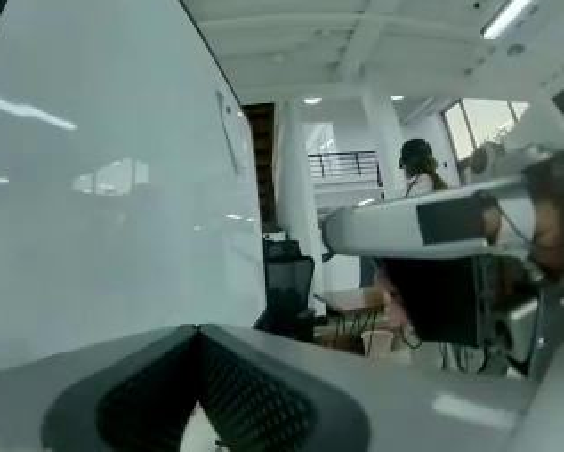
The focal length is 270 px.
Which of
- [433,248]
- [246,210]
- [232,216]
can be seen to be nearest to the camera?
[433,248]

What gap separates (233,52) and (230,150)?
1738 millimetres

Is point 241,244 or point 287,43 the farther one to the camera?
point 287,43

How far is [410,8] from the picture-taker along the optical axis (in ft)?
6.02

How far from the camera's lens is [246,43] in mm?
1942

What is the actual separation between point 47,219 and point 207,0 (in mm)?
2013

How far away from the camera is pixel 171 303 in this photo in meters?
0.38

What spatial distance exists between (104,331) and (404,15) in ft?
9.14

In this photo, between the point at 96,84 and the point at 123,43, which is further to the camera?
the point at 123,43

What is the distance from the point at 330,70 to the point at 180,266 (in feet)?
8.92

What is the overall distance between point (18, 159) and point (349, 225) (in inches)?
8.96

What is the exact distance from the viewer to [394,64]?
2.60 m

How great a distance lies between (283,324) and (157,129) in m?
2.02

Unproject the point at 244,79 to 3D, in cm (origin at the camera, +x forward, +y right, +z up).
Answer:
(227.5, -28.1, 135.9)

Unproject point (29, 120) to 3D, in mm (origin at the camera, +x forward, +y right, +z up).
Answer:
(135, -191, 80)

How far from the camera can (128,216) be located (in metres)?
0.28

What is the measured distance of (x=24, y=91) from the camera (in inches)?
4.96

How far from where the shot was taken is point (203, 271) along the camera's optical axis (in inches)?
20.75

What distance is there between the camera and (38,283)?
0.15m

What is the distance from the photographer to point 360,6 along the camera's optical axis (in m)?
1.76

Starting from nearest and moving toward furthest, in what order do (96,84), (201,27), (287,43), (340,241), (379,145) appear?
(340,241) → (96,84) → (201,27) → (287,43) → (379,145)

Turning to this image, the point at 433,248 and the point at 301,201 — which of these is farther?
the point at 301,201

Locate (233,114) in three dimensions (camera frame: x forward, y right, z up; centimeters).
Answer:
(90.2, -15.6, 39.7)
